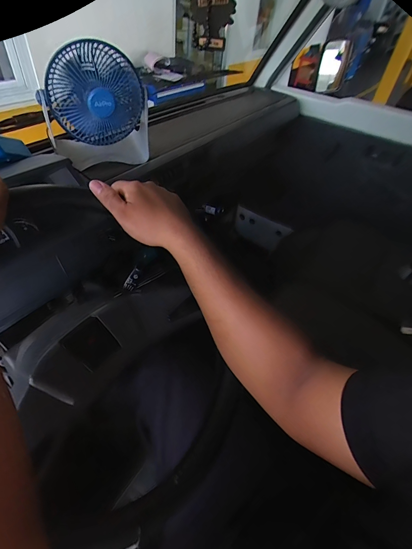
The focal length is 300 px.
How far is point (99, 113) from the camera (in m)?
0.544
